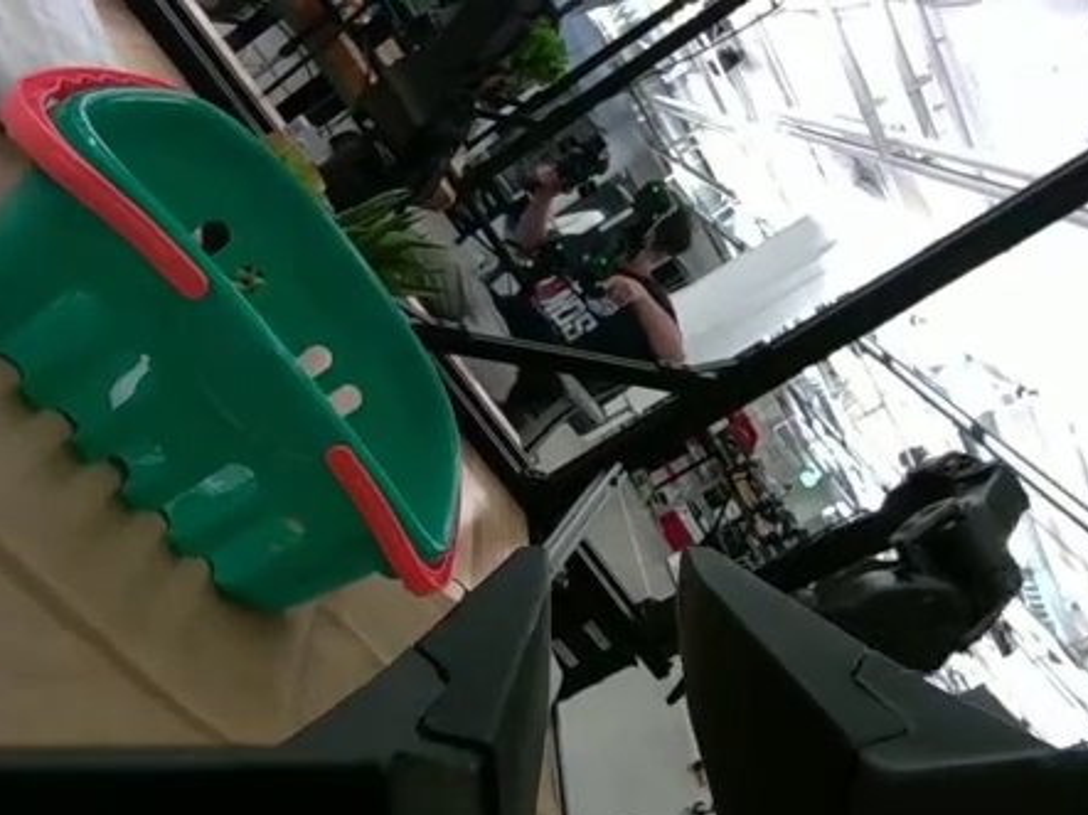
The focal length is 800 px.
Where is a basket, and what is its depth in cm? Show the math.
Position in the image: (168, 286)
Edge pixels: (3, 119), (442, 588)
Apparent size = √((442 − 3)² + (588 − 119)²) = 642 px
True size ≈ 21.2 cm
Depth = focal length × true size / apparent size = 800 × 21.2 / 642 = 26.4 cm
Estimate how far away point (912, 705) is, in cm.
6.4
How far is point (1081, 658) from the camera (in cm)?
405.1
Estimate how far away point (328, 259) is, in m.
0.408
